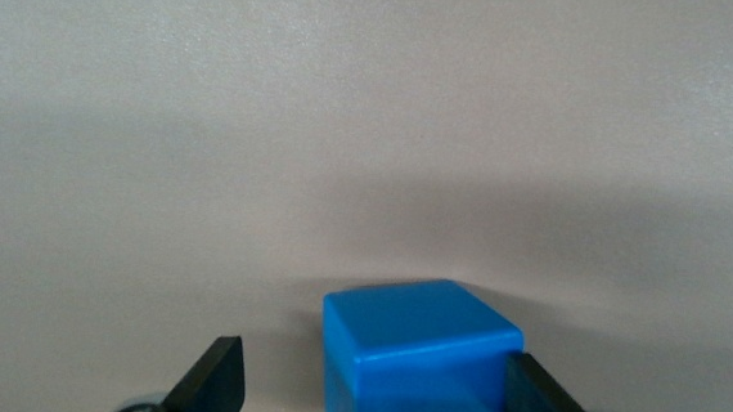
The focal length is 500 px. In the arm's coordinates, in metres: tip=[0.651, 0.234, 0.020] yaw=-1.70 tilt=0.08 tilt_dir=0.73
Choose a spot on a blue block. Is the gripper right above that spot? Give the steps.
Blue block: at (416, 352)
Spot straight below the gripper: (382, 355)
Gap right in the image ≈ 0.013 m
Gap up in the image ≈ 0.014 m
Image right, in the arm's axes = (cos(yaw), sin(yaw)) = (cos(-1.70), sin(-1.70)) = (-0.129, -0.992)
Image up, in the arm's axes = (-sin(yaw), cos(yaw)) = (0.992, -0.129)
Move = gap right · image right + gap up · image up = 0.013 · (-0.129, -0.992) + 0.014 · (0.992, -0.129) = (0.012, -0.015) m
New position = tip + move = (0.651, 0.234) + (0.012, -0.015) = (0.663, 0.219) m
Length of the move = √(0.012² + (-0.015)²) = 0.019 m
Lined up (within 0.02 m)? 0.019 < 0.02, so yes
